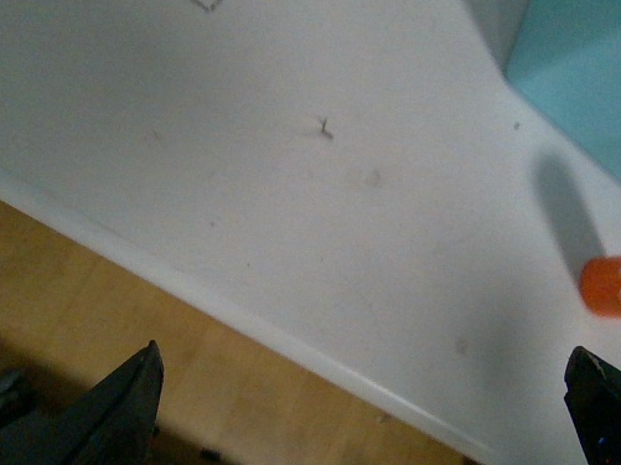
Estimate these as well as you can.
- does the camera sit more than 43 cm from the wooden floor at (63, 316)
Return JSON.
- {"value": true}
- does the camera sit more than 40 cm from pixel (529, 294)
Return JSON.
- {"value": false}
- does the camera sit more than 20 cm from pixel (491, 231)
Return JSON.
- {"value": true}
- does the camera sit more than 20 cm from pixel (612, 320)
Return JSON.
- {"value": true}
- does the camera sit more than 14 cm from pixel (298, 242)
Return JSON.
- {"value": true}
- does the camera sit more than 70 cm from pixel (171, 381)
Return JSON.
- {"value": true}
